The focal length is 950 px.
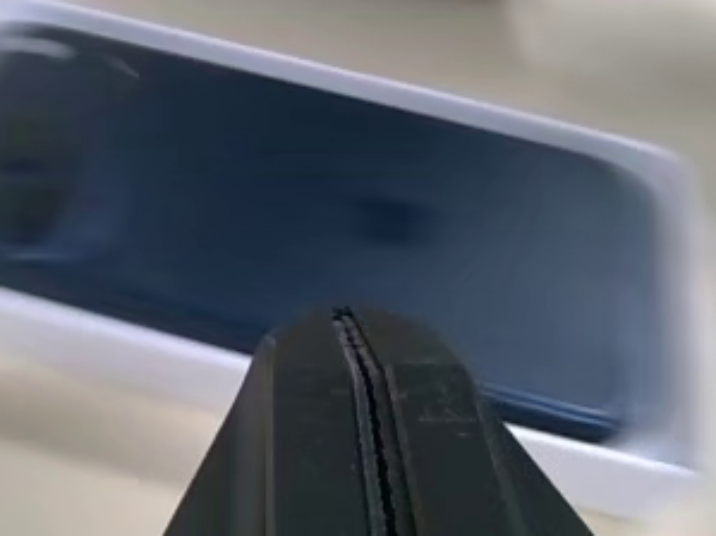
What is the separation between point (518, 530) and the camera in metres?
0.066

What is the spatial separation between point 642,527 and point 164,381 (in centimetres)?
8.7

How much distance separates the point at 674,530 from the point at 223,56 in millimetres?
131

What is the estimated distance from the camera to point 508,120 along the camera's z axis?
22.1cm

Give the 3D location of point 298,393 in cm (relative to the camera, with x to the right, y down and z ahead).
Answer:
(-0.5, 1.0, 7.4)

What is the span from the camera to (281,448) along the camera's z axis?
68mm

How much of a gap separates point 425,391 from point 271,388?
1.2 cm

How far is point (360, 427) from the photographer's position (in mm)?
71

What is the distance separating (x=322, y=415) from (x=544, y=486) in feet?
0.059

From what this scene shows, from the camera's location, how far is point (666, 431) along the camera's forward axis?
0.596 feet

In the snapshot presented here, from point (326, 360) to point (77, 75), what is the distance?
0.138 m

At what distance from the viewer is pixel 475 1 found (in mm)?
261

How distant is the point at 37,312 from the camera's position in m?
0.157

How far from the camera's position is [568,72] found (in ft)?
0.832

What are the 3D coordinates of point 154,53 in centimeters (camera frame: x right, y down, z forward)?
(-4.5, -4.7, 20.4)

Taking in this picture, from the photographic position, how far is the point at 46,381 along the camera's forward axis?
0.157 metres

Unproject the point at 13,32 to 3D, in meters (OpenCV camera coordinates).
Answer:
(-0.076, -0.053, 0.202)
